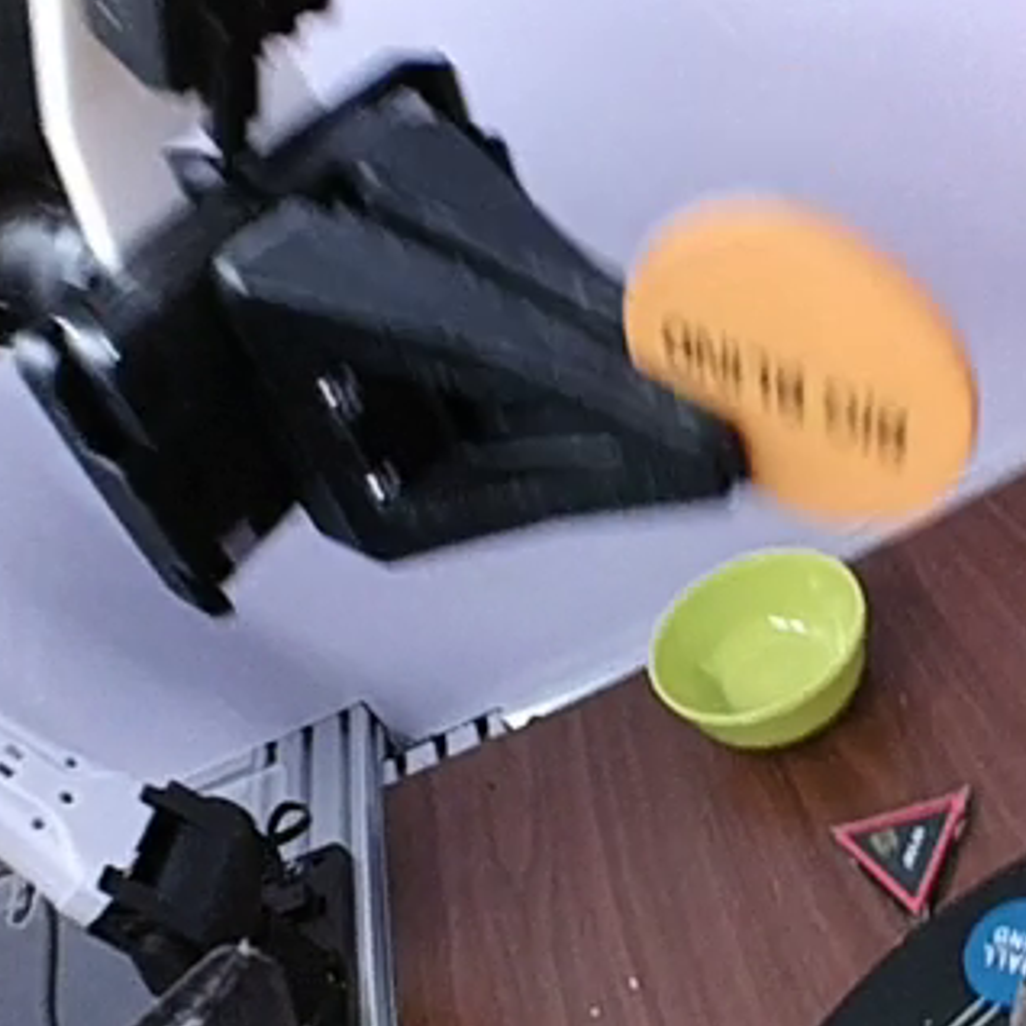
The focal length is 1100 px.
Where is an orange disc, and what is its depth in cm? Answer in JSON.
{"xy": [769, 317], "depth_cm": 12.7}
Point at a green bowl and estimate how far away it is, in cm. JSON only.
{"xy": [763, 643], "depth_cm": 57.1}
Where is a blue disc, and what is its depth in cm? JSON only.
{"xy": [1005, 940], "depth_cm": 39.2}
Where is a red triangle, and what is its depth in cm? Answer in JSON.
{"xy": [934, 821], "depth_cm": 45.1}
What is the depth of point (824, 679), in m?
0.494
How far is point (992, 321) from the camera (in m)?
0.646
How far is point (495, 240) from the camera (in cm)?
15.9
